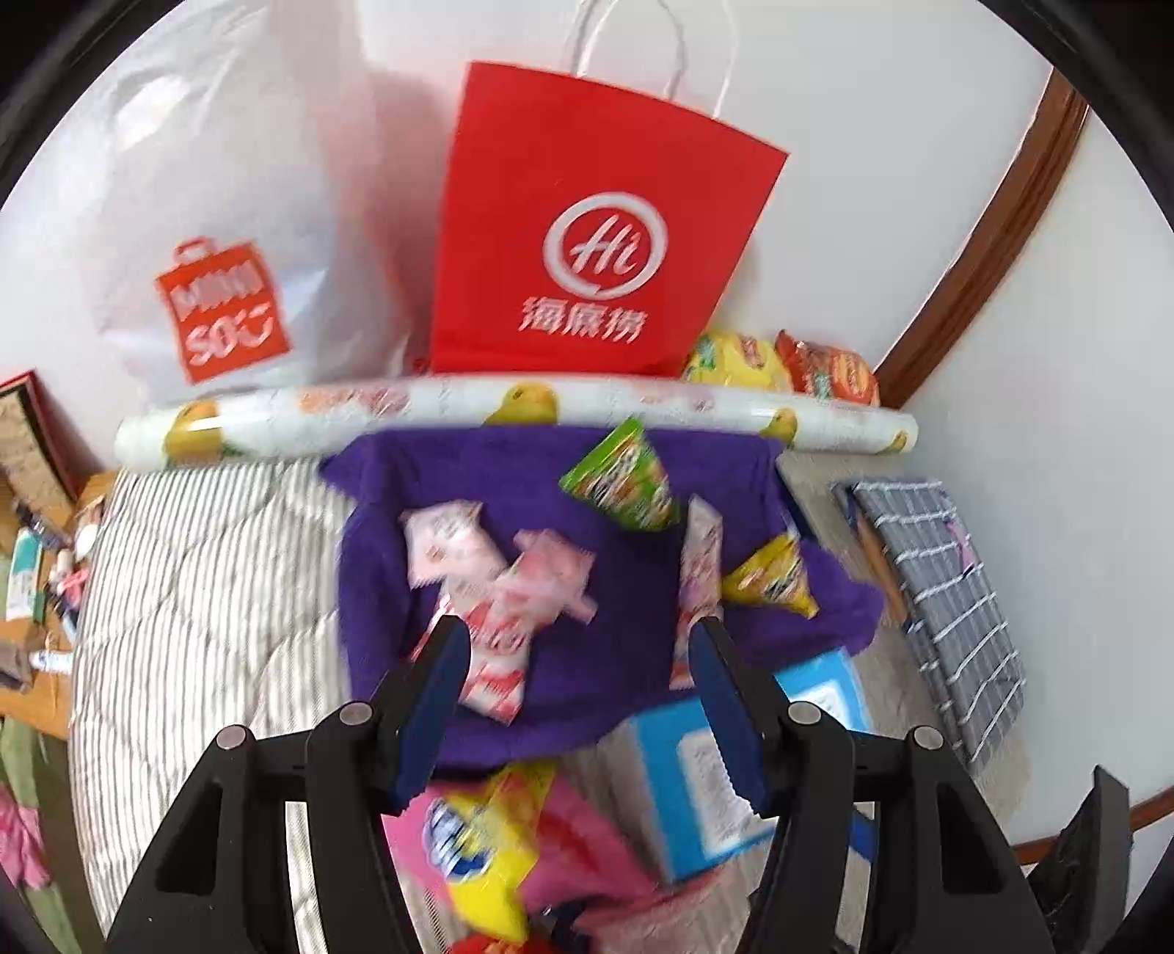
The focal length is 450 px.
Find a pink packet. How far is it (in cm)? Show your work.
Location: (446, 541)
Endpoints: (407, 547), (489, 537)
Size in pixels = √((489 − 407)² + (547 − 537)²) = 83 px
Physical size ≈ 4.8 cm
Distance from the camera = focal length × physical size / size in pixels = 450 × 4.8 / 83 = 26.0 cm
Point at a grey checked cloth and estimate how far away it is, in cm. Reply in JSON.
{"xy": [955, 630], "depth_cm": 32.4}
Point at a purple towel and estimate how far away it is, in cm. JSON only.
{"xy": [596, 674], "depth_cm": 25.4}
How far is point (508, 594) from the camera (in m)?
0.249
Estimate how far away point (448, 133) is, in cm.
24.6
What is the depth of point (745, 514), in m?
0.365
